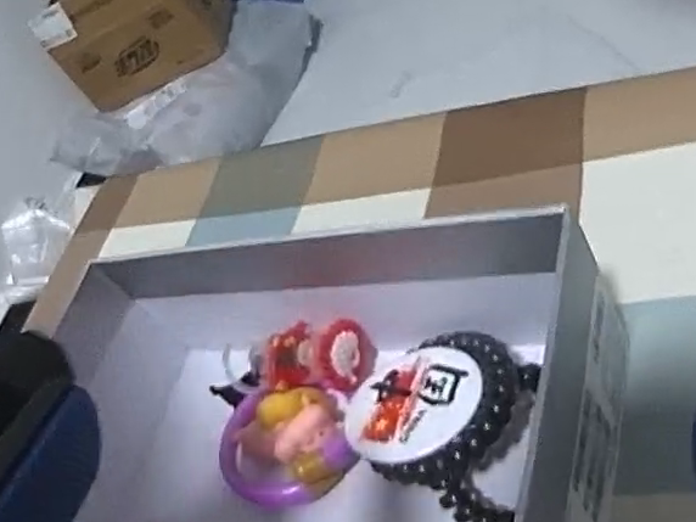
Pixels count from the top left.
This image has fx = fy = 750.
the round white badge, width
4.1 centimeters
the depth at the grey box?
27.5 centimeters
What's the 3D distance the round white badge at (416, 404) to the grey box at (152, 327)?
12.6 centimeters
